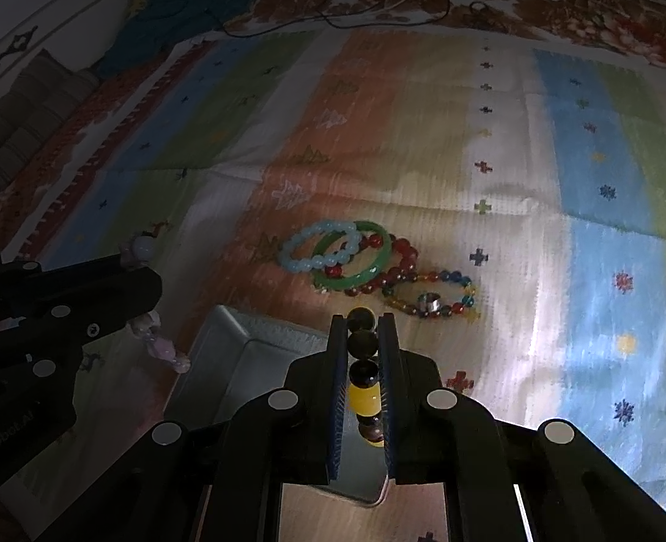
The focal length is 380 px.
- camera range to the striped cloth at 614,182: 32cm.
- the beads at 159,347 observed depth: 15cm.
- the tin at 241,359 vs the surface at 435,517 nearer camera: The surface at 435,517.
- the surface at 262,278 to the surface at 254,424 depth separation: 26cm.
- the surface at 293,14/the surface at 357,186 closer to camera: The surface at 357,186.
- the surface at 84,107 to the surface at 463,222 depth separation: 30cm.
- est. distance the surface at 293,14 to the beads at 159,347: 77cm.
